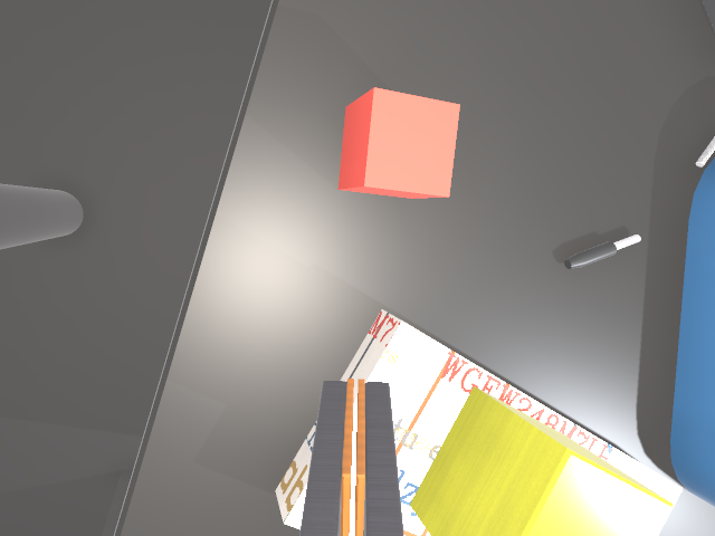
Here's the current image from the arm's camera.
which one closer to gripper, the block at (399, 145) or the plug?
block
Given the gripper's current pointing direction, how far ahead of the fingertips is the bolt in centimeters? Round it. Digits only.
16
Current distance from fingertips to the block at (527, 481) in centimeters? Round it. Digits only.
8
What advance is still needed to bring the fingertips level with the spot at (714, 475) in centimeters? Round it. Digits only.
11
Is the spot at (406, 399) beyond where the jaws end up after a 3 cm advance along their pointing direction?
Yes
Suppose you drive the end effector forward by 30 cm. Would you still come up short of the spot at (705, 392)?
No
Need the vertical delta between the gripper's pointing axis and the spot at (714, 475) in end-effector coordinates. (Unit: centimeters) Round it. Digits only. Use signs: + is down.
12
To point my fingers straight at the bolt, up or down in my image?
up
